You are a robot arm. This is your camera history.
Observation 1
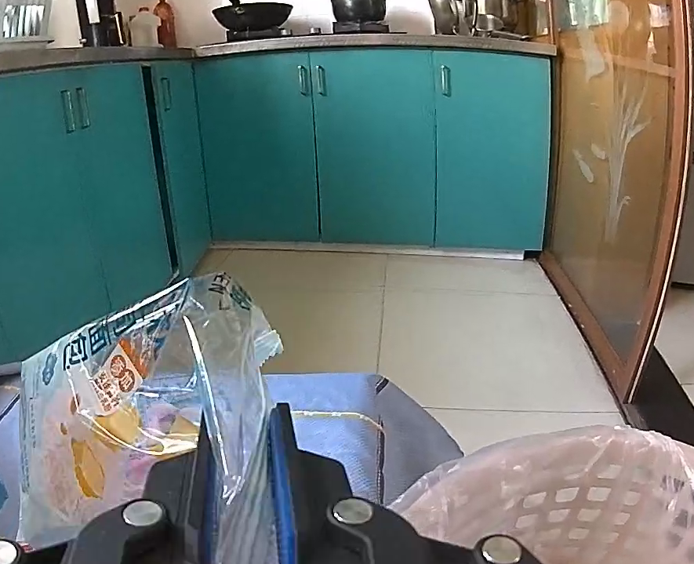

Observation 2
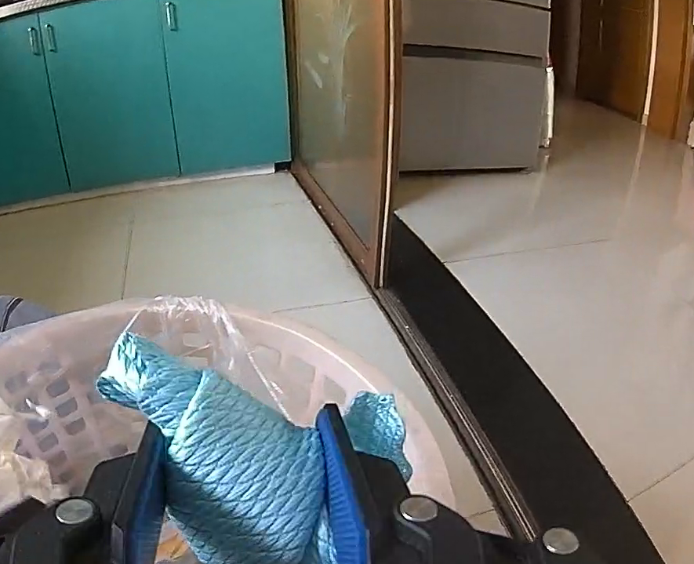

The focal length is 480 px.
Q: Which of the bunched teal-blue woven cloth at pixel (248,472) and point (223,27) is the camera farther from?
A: point (223,27)
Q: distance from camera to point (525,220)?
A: 1.58 m
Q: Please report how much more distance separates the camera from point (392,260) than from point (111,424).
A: 0.99 m
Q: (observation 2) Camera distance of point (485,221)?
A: 1.55 m
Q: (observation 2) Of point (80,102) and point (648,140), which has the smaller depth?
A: point (80,102)
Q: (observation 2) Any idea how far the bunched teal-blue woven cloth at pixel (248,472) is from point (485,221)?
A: 1.55 m
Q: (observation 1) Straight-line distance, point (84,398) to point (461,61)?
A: 1.61 m
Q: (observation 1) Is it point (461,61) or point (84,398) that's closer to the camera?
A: point (84,398)
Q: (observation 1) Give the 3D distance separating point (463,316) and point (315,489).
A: 1.34 m
